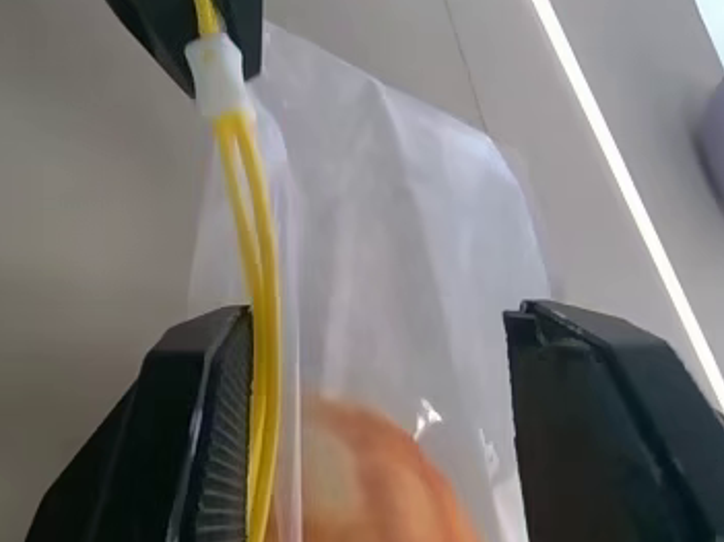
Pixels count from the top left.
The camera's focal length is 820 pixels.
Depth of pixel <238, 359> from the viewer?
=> 9.0 cm
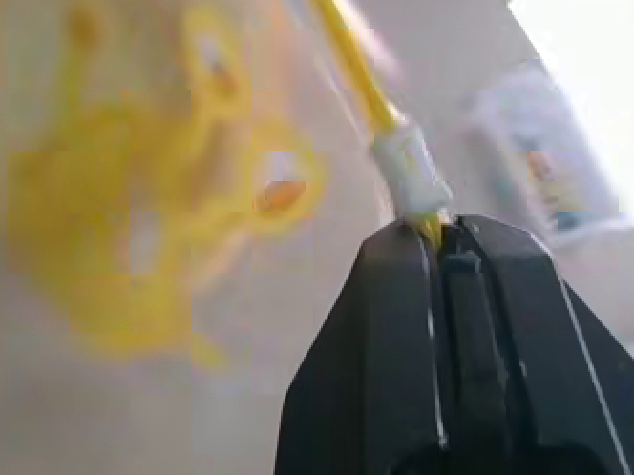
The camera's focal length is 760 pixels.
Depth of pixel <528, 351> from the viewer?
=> 6.5 cm
